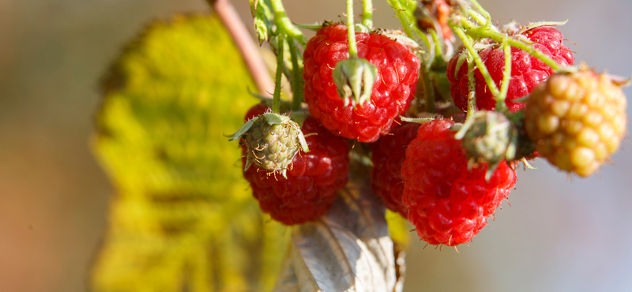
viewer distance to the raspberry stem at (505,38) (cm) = 10.0
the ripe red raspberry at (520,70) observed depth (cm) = 10.6
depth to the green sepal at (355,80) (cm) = 9.6
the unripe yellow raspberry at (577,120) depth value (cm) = 8.4
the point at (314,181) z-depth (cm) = 12.9
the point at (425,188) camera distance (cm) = 10.5
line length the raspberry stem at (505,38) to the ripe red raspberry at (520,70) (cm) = 0.9
